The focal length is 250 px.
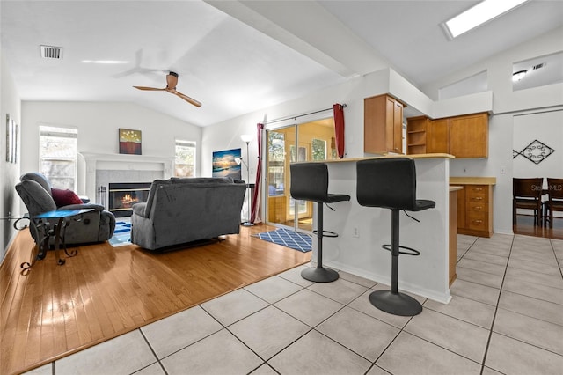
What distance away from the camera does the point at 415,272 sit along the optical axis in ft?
7.33

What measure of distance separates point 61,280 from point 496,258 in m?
4.92

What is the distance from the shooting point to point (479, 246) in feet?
12.3

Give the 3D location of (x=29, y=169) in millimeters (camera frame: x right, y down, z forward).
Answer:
(-5438, -389, 5434)

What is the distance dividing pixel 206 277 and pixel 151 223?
3.88 feet

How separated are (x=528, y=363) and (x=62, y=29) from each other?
17.6 feet

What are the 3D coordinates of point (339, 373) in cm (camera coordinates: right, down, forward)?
(30, 96, 130)

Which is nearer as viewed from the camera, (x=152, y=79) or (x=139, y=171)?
(x=152, y=79)

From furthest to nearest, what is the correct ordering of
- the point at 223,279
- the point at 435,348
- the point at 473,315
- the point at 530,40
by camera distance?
the point at 530,40
the point at 223,279
the point at 473,315
the point at 435,348

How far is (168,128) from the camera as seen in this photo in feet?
24.3

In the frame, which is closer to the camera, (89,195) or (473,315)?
(473,315)

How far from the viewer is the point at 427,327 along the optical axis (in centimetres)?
170

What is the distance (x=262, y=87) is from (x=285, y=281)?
12.5 ft

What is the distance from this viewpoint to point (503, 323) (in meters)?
1.75

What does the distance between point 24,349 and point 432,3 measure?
4788 millimetres

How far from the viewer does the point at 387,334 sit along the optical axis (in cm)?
163

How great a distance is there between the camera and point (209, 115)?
6.94 meters

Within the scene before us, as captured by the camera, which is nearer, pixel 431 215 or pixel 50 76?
pixel 431 215

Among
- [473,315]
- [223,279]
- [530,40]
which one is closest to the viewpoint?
[473,315]

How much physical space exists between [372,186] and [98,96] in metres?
6.65

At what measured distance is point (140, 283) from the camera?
7.93 feet

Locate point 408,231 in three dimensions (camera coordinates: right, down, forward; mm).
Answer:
(1149, 402, 2277)

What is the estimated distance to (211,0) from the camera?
2.39 meters
